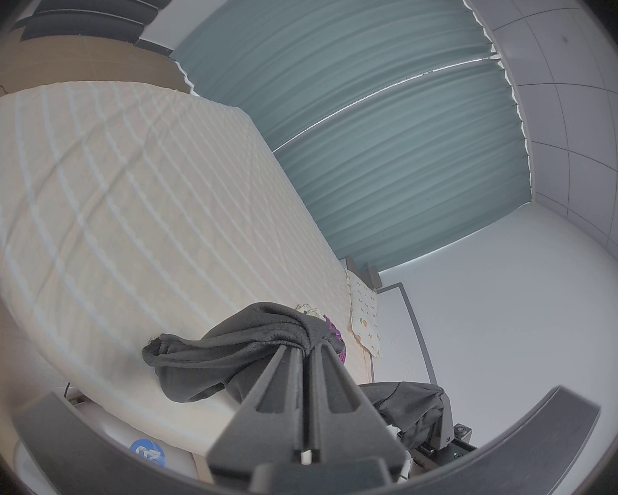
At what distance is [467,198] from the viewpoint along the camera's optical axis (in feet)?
4.892

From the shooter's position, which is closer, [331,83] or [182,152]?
[182,152]

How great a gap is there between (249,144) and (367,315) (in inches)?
56.27

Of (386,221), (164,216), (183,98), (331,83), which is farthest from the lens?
(386,221)

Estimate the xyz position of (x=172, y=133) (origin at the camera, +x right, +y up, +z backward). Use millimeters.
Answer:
(-431, 365, -436)

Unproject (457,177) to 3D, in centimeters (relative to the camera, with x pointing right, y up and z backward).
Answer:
(143.8, 66.8, -141.3)

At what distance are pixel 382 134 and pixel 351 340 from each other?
1612 millimetres

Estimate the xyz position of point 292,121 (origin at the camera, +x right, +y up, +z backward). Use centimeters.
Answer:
(-13.2, 107.4, -136.9)

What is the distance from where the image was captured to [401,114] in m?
1.230

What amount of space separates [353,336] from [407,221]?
48.86 inches

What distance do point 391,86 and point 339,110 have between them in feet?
1.636

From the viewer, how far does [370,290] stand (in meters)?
1.718

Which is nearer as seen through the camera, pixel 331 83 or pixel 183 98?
pixel 183 98

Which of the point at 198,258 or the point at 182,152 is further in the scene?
the point at 182,152

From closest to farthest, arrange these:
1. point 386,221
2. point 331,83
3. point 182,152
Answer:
1. point 182,152
2. point 331,83
3. point 386,221

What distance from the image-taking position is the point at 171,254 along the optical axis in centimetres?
33.8

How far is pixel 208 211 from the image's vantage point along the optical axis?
489 mm

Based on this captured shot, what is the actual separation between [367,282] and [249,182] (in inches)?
62.96

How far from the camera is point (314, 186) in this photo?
1653mm

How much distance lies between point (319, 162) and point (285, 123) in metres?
0.451

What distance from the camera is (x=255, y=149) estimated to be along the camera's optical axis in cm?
96.8

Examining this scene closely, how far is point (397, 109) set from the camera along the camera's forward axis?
47.75 inches

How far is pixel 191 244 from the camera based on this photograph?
0.396m
